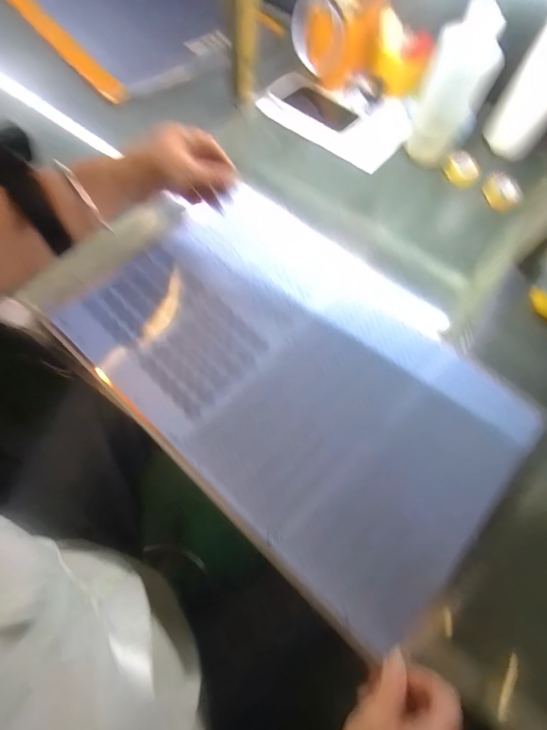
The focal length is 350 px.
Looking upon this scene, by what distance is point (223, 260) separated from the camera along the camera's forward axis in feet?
1.43

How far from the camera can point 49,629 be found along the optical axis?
7.70 inches

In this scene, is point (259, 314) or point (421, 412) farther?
point (259, 314)

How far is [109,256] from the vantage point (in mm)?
458

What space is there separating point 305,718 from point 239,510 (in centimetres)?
29.8

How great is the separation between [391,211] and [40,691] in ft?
2.42

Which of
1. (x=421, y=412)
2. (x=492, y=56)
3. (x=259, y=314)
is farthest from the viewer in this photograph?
(x=492, y=56)

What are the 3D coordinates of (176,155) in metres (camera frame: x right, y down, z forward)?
(-0.106, -0.228, 0.399)

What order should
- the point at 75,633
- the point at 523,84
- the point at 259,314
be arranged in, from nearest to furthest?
the point at 75,633
the point at 259,314
the point at 523,84

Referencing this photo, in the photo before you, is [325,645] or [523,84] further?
[523,84]

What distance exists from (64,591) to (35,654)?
4.1 centimetres

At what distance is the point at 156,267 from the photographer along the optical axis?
440 mm

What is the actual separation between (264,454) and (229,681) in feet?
1.17

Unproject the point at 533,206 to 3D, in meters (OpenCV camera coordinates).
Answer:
(0.379, -0.230, 0.522)

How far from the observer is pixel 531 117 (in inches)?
21.92

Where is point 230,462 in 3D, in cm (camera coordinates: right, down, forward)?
(-4.4, 10.2, 36.1)

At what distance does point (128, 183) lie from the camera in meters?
0.39

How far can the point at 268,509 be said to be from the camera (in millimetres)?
344

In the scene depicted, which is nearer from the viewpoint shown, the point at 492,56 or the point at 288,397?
the point at 288,397

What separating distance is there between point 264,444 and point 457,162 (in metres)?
0.53

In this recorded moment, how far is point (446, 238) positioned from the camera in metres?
0.67

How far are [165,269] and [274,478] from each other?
0.28 metres

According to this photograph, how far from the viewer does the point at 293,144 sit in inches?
23.20
